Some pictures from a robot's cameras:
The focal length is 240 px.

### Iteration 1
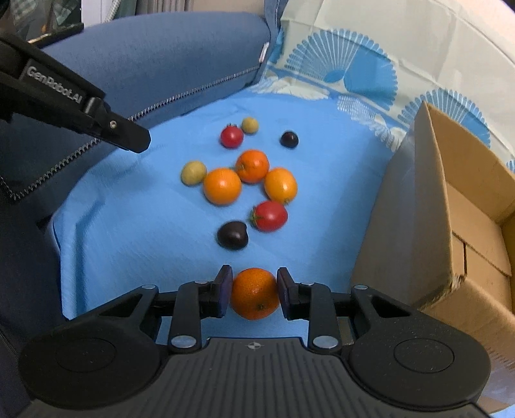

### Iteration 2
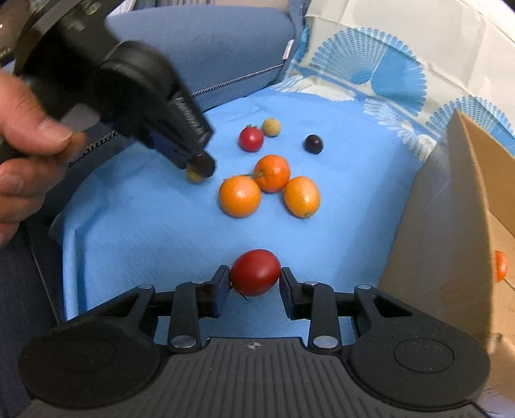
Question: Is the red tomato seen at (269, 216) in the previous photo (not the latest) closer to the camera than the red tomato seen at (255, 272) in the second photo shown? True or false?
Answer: False.

